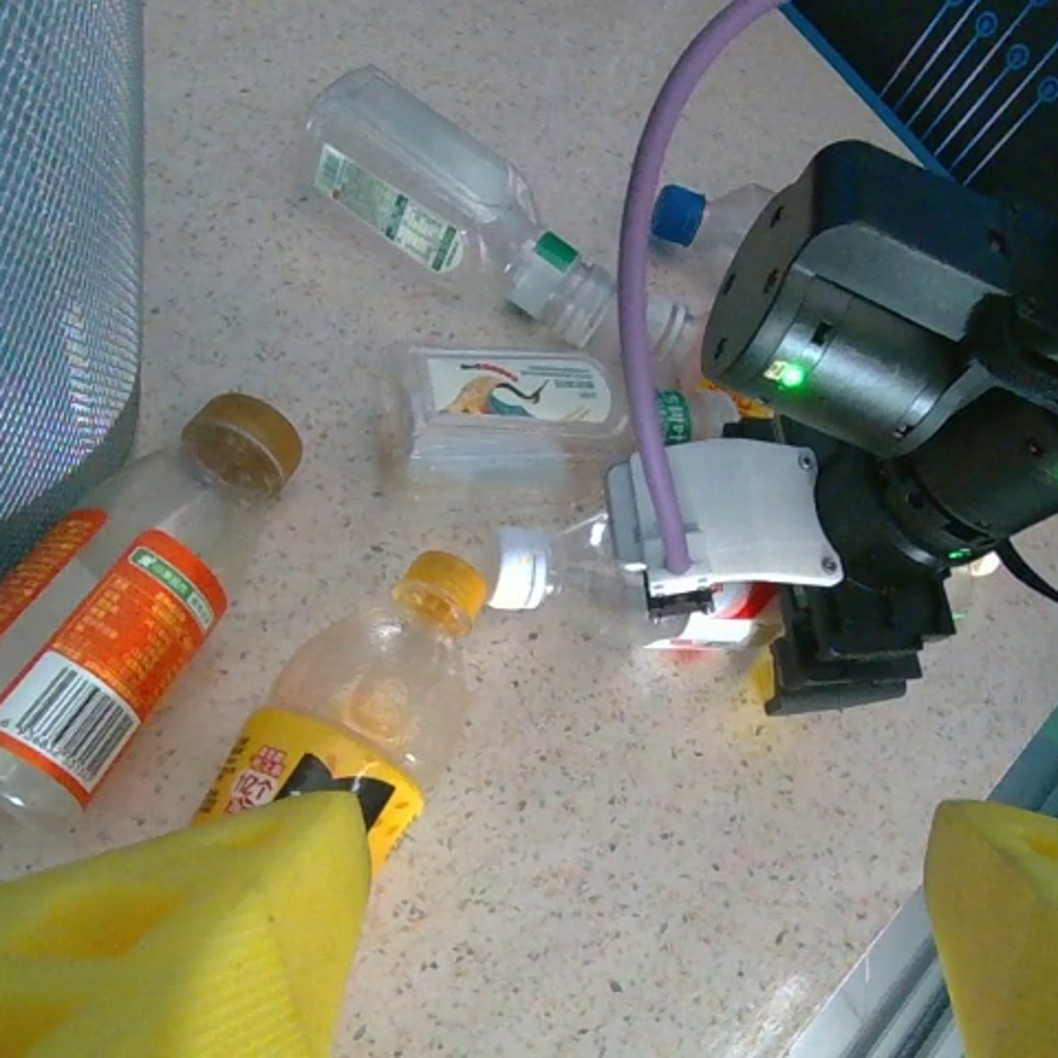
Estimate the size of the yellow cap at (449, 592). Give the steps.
Physical size ≈ 2.9 cm
Endpoints: (410, 567), (478, 611)
Size in pixels = √((478 − 410)² + (611 − 567)²) = 81 px
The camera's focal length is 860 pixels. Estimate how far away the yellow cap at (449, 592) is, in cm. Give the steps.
Depth = focal length × physical size / size in pixels = 860 × 2.9 / 81 = 30.8 cm
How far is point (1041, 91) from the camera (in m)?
0.661
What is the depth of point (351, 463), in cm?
36.9
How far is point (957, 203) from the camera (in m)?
0.213
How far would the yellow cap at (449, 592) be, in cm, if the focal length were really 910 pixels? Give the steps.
Depth = focal length × physical size / size in pixels = 910 × 2.9 / 81 = 32.6 cm
